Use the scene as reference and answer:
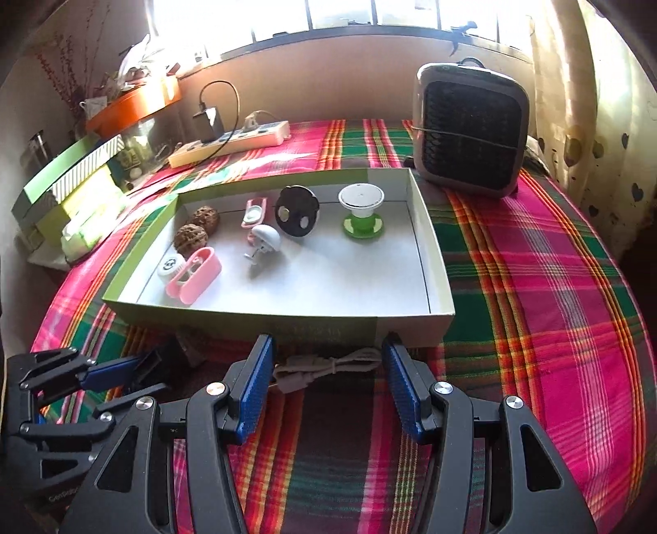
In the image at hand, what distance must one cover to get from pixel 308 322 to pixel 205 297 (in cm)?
10.2

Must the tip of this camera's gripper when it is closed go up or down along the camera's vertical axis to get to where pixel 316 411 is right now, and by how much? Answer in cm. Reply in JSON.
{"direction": "down", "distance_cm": 3.4}

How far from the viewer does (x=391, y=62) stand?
37.2 cm

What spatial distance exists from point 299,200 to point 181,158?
38.3 cm

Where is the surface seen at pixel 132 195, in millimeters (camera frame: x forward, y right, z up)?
(368, -381, 156)

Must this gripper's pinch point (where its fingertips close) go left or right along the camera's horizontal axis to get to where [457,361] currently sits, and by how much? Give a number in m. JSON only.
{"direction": "right", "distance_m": 0.072}

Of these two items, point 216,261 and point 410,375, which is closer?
point 410,375

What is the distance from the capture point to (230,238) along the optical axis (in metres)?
0.22

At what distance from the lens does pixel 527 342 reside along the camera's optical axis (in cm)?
11.9

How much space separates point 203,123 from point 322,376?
1.548 feet

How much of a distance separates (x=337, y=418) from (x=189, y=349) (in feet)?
0.30

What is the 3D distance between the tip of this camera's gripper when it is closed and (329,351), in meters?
0.005

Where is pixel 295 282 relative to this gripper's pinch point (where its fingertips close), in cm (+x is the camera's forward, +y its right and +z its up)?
(4.5, -2.2, 3.2)

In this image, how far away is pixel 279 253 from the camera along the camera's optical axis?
0.638 ft

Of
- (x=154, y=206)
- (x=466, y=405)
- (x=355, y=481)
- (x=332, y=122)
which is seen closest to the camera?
(x=466, y=405)

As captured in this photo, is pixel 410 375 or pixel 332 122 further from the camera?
pixel 332 122

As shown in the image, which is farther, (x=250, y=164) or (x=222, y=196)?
(x=250, y=164)

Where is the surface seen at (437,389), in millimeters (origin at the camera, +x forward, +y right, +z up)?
(74, 38, -39)

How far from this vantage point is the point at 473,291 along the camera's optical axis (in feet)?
0.49

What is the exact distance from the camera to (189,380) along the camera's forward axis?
133mm

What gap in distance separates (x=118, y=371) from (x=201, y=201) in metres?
0.19

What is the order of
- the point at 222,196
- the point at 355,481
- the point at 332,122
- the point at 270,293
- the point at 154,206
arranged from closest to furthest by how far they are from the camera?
the point at 355,481, the point at 270,293, the point at 222,196, the point at 154,206, the point at 332,122

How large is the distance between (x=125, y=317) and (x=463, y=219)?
0.30 m

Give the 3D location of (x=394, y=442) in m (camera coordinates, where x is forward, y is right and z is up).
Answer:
(0.101, 0.033, -0.081)

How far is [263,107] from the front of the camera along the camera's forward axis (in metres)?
0.49

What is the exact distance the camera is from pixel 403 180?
0.20 metres

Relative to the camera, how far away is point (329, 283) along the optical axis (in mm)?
170
